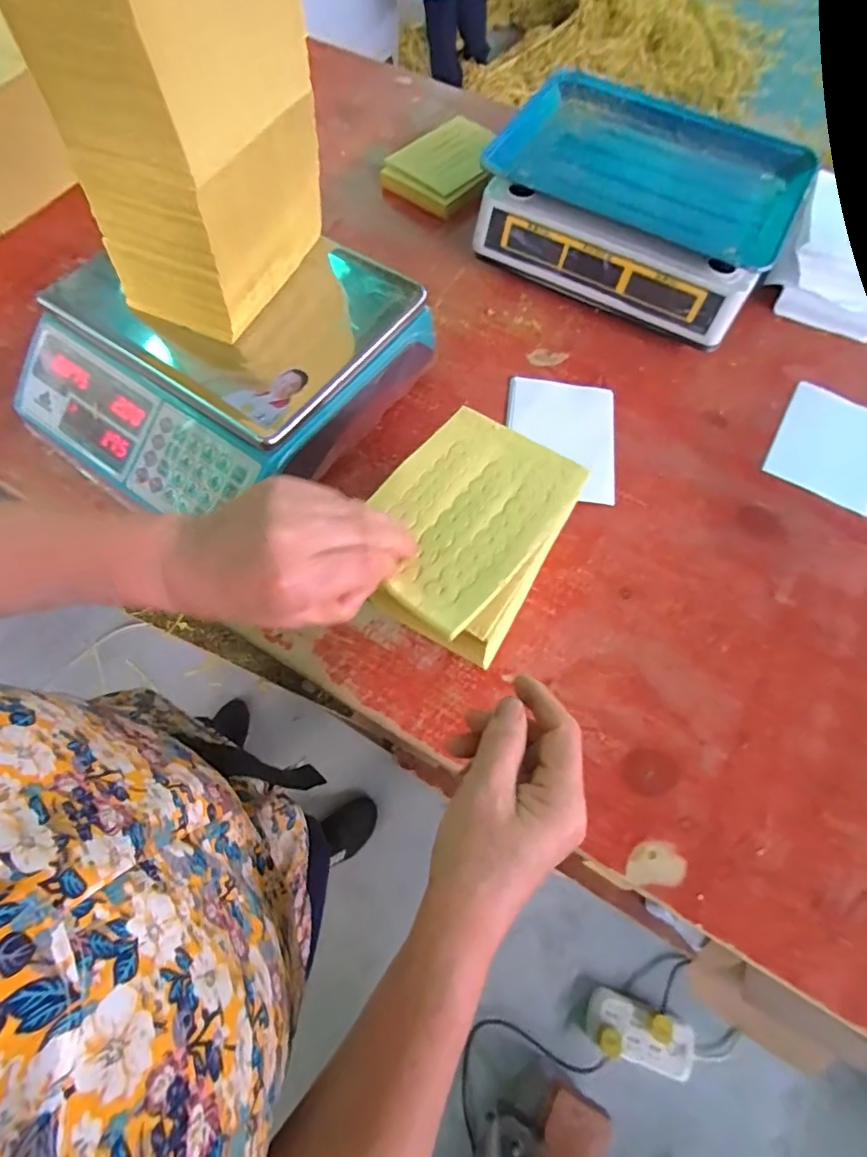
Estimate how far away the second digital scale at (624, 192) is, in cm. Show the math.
Opposite edges: (484, 148), (776, 262)
True span ≈ 38.8 cm
Apparent span = √((776 − 484)² + (262 − 148)²) = 313 px
Focal length ≈ 510 px
Depth = focal length × true span ÷ apparent span = 510 × 38.8 ÷ 313 = 63.2 cm
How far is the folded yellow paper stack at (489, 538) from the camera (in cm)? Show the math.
Opposite edges: (513, 430), (409, 627)
True span ≈ 15.5 cm
Apparent span = √((513 − 409)² + (627 − 430)²) = 223 px
Depth = focal length × true span ÷ apparent span = 510 × 15.5 ÷ 223 = 35.4 cm
